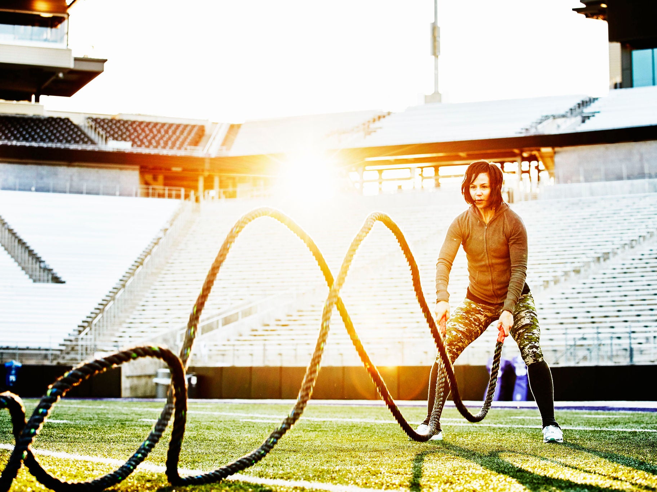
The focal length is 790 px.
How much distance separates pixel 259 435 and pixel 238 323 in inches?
563

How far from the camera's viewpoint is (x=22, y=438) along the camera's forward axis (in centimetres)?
242

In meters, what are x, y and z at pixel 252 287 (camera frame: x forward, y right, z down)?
(22.76, -2.20, 1.19)

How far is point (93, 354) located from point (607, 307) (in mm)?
11801

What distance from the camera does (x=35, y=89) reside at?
39.8m

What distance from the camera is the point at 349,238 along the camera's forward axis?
25909 millimetres

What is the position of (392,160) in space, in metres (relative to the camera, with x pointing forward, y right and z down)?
(35.63, 2.87, -3.87)

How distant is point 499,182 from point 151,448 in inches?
118

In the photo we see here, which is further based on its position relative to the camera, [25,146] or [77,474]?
[25,146]

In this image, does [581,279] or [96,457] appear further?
[581,279]

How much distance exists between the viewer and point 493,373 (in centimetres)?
549

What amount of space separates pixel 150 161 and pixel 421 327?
67.8 feet

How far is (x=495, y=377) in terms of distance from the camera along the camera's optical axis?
18.1 ft

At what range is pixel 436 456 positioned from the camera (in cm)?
412

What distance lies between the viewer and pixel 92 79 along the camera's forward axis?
39650mm

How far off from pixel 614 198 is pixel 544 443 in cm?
2286

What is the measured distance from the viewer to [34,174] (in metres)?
35.2

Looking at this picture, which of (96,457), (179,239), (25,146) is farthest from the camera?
(25,146)

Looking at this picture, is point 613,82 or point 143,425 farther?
point 613,82

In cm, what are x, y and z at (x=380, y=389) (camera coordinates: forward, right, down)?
(438, 29, 79)

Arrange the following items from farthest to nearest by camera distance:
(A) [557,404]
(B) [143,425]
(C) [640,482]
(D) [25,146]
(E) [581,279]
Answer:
(D) [25,146]
(E) [581,279]
(A) [557,404]
(B) [143,425]
(C) [640,482]

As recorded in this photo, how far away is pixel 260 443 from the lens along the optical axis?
5.23m

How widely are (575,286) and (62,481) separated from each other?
18344mm
